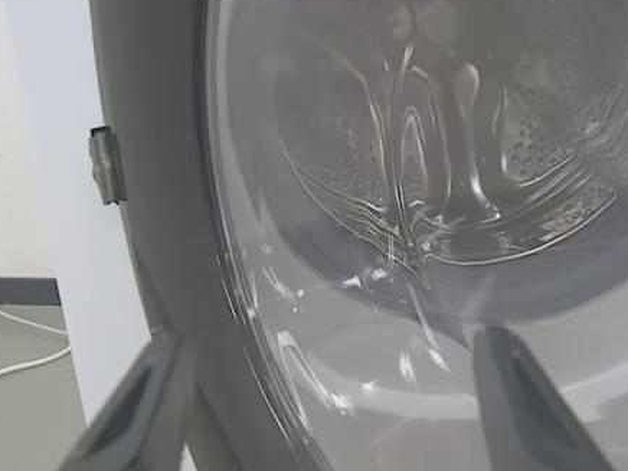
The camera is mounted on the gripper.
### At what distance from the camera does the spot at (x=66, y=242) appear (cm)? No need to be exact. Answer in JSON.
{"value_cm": 51}

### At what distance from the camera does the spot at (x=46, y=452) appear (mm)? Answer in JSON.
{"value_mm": 893}

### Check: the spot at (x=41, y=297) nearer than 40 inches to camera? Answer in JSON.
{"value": false}

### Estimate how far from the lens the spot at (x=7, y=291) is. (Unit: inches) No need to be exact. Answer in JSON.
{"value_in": 49}

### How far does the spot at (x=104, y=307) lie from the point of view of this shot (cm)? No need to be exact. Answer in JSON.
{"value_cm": 53}

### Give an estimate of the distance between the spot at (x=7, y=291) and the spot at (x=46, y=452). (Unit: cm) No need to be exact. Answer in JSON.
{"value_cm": 43}

